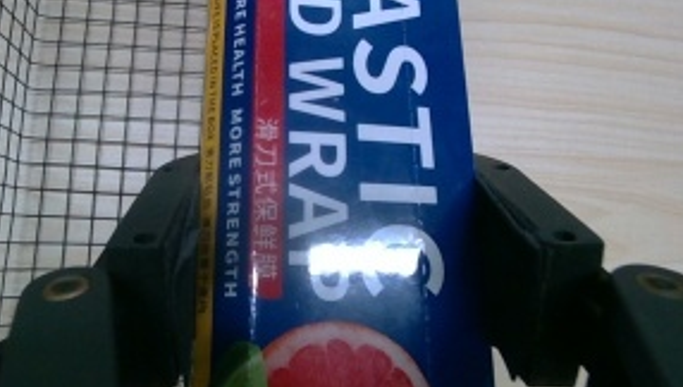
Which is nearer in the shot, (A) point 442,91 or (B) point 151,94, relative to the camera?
(A) point 442,91

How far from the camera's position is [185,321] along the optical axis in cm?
7.7

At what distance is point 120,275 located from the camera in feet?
0.226

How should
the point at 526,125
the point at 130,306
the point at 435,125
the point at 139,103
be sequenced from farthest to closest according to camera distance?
the point at 526,125
the point at 139,103
the point at 435,125
the point at 130,306

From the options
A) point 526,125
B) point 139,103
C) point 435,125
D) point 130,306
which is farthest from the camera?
point 526,125

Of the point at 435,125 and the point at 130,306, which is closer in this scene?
the point at 130,306

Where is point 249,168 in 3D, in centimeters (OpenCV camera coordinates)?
(-1.5, -0.4, 8.4)

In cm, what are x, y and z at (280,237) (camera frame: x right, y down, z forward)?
(-1.0, 0.7, 8.2)

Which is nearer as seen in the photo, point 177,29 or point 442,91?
point 442,91

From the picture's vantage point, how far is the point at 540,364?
3.19 inches

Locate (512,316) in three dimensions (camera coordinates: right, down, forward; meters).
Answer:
(0.026, 0.019, 0.083)

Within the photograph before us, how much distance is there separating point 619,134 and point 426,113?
0.889 feet

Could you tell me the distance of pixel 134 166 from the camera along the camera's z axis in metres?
0.256

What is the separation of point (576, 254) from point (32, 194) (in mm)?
251

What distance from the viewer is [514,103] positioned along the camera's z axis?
1.011 ft

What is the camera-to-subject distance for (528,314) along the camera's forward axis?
7.9cm

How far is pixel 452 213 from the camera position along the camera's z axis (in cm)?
9.2

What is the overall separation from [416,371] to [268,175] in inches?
1.50

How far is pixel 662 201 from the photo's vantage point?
32.3 centimetres

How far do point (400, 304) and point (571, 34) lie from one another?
29.1 cm

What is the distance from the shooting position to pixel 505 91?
1.008 ft

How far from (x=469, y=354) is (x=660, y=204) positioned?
0.287 meters

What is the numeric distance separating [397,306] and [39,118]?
23.6cm
